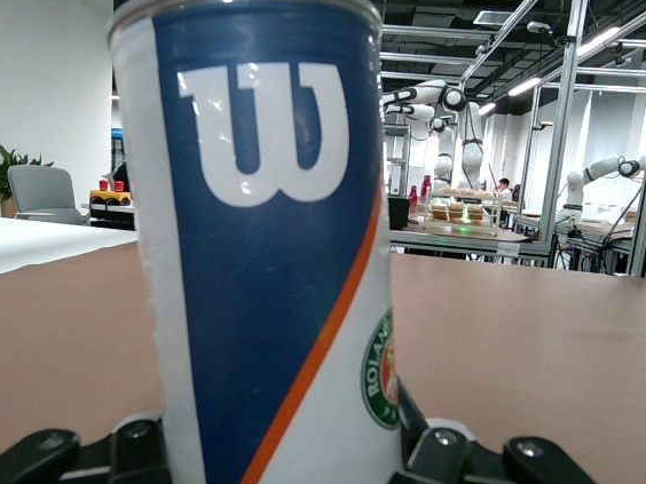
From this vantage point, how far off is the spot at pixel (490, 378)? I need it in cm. 42.7 cm.
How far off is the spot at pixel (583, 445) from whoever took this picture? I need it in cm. 32.0 cm.
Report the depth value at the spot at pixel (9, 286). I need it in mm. 597 mm.
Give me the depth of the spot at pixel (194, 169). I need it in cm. 9.2 cm.
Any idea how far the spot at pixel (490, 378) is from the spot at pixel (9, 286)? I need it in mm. 613 mm.
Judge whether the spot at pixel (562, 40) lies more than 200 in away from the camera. No.
